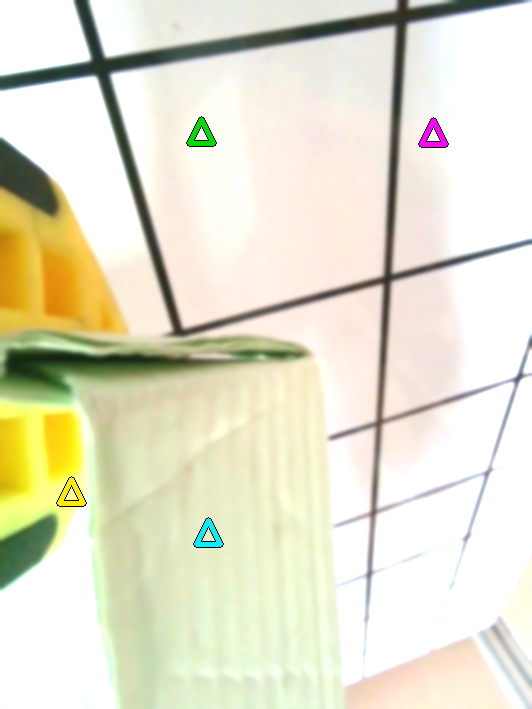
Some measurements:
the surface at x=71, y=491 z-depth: 2.7 inches.
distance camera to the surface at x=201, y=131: 5.8 inches.
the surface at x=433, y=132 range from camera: 6.8 inches.
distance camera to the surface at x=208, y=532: 2.9 inches.
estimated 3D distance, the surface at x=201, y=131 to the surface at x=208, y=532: 5.1 inches.
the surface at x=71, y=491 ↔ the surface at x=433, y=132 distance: 7.1 inches.
